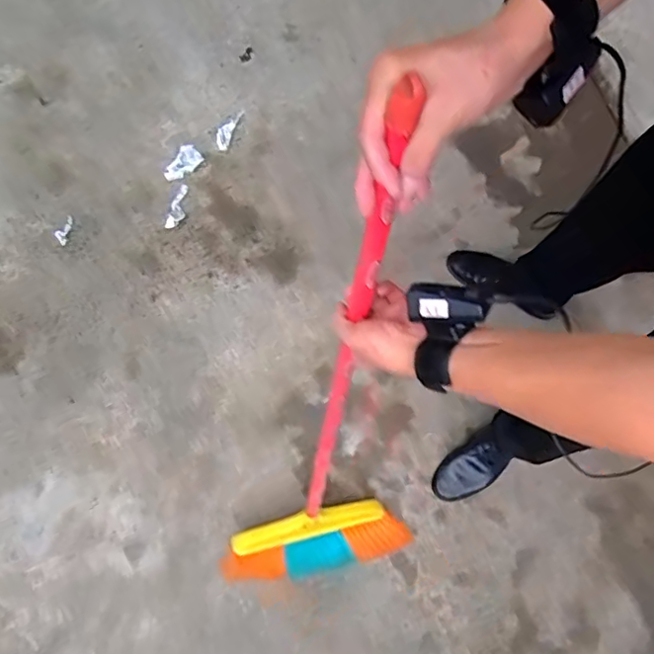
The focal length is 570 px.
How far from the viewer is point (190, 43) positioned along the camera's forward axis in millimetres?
1651

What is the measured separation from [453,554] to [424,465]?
0.194 metres

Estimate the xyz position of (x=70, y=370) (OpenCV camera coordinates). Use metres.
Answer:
(-0.589, 0.101, 1.303)

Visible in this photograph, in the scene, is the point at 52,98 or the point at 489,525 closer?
the point at 489,525

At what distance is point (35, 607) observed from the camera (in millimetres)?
1157

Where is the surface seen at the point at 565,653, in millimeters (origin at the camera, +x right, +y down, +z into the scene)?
(490, 670, 1164)

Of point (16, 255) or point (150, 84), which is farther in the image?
point (150, 84)

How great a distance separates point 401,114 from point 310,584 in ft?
3.499

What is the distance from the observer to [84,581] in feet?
3.858

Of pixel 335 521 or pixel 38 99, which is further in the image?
pixel 38 99

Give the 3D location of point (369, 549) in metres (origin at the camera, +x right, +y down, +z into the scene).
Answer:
(0.092, 0.478, 1.217)

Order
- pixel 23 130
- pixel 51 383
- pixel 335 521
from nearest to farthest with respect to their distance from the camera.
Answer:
pixel 335 521
pixel 51 383
pixel 23 130

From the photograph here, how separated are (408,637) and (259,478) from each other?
44.4 cm

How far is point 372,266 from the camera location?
0.506 metres

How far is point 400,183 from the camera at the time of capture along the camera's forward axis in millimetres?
415

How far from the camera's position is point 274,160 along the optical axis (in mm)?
1502

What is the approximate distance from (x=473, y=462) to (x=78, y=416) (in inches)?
34.97

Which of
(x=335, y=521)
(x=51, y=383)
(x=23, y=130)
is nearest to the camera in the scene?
(x=335, y=521)

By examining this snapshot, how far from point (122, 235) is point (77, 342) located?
11.51 inches

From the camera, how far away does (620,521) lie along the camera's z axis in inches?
49.32

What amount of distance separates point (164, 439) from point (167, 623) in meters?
0.374

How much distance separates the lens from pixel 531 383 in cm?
41.5

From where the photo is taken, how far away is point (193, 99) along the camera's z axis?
1.588 meters
